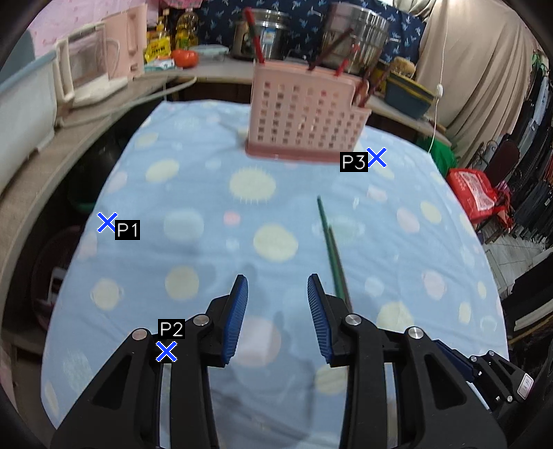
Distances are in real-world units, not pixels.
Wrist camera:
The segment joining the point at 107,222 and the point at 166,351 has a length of 23cm.
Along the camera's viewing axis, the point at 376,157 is 39cm out.
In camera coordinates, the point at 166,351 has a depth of 6cm.
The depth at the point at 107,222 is 21cm.
